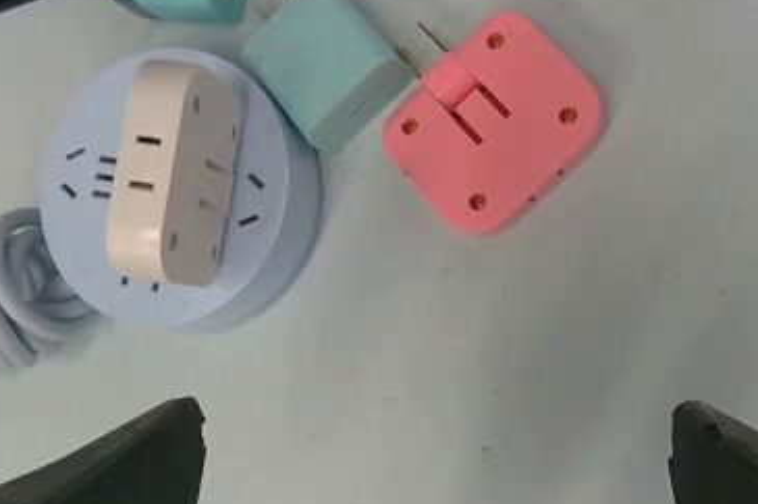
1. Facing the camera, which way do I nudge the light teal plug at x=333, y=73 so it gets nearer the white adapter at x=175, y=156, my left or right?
Right.
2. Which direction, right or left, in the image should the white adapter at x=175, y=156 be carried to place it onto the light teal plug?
Right.
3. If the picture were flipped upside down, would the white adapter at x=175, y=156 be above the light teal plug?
Yes.
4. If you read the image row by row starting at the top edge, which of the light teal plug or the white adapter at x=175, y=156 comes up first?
The light teal plug.
